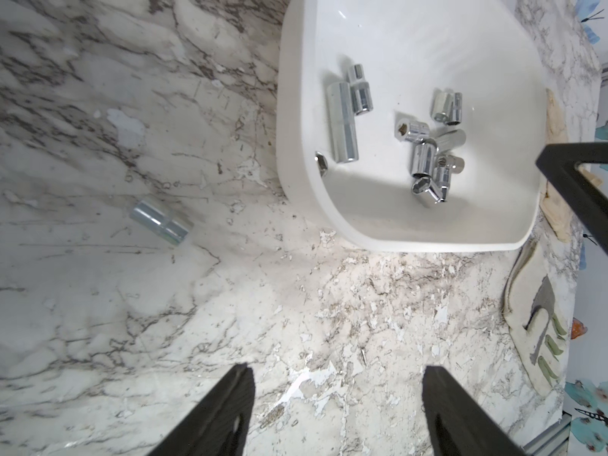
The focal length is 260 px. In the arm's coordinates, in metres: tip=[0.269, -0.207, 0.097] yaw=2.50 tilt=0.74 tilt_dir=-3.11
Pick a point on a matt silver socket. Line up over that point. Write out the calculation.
Matt silver socket: pixel (339, 89)
Where the gripper would land: (259, 312)
Error right in the image ≈ 0.051 m
Error up in the image ≈ 0.139 m
Image right, in the arm's axes = (cos(yaw), sin(yaw)) = (cos(2.50), sin(2.50)) = (-0.801, 0.598)
Image up, in the arm's axes = (-sin(yaw), cos(yaw)) = (-0.598, -0.801)
Move = error right * image right + error up * image up = 0.051 * (-0.801, 0.598) + 0.139 * (-0.598, -0.801) = (-0.124, -0.081) m
New position = tip + move = (0.269, -0.207) + (-0.124, -0.081) = (0.145, -0.288) m
Distance to move = sqrt((-0.124)^2 + (-0.081)^2) = 0.148 m
Lined up before moving (within 0.02 m)? 0.148 >= 0.02, so no
